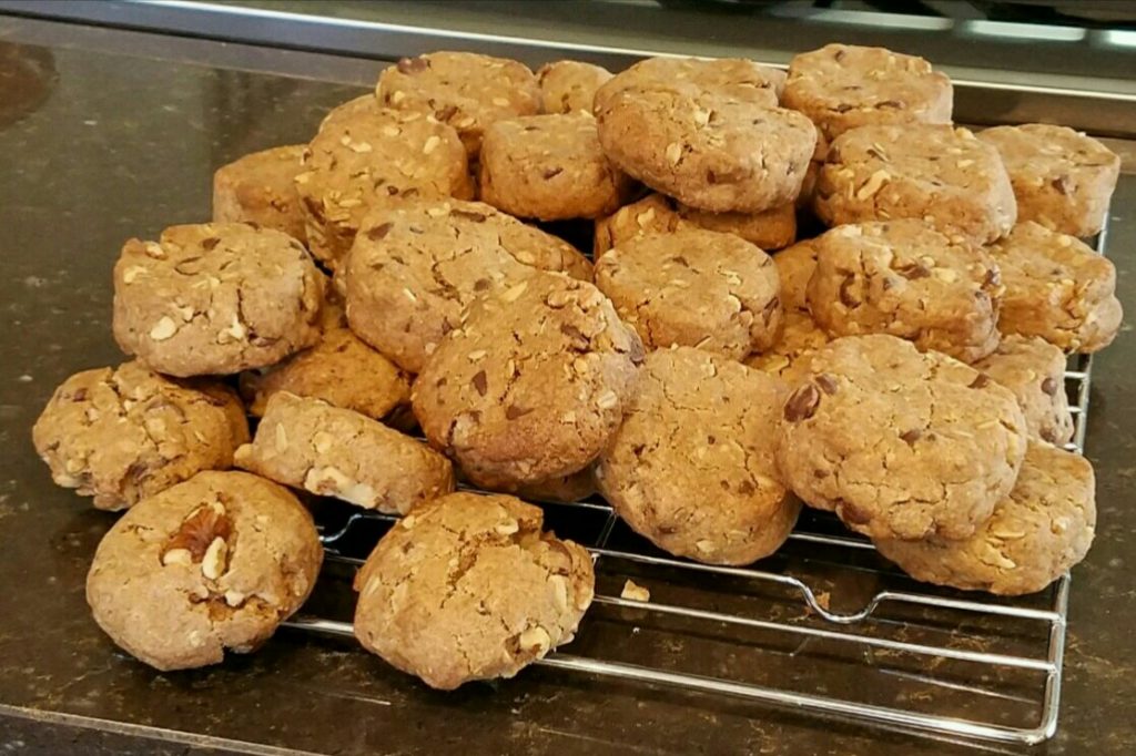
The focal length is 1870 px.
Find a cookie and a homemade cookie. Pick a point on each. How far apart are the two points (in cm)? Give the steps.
Cookie: at (900, 439), depth: about 47.6 cm
Homemade cookie: at (439, 272), depth: about 52.9 cm
Difference in the image plane: about 12.9 cm
Depth difference = 52.9 - 47.6 = 5.3 cm
Distance = sqrt(difference in the image plane^2 + depth difference^2) = sqrt(12.9^2 + 5.3^2) = 13.9 cm
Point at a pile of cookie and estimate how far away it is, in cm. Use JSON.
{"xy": [590, 346], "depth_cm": 49.2}
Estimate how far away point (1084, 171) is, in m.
0.589
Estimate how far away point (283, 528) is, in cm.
48.4
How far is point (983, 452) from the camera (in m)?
0.473
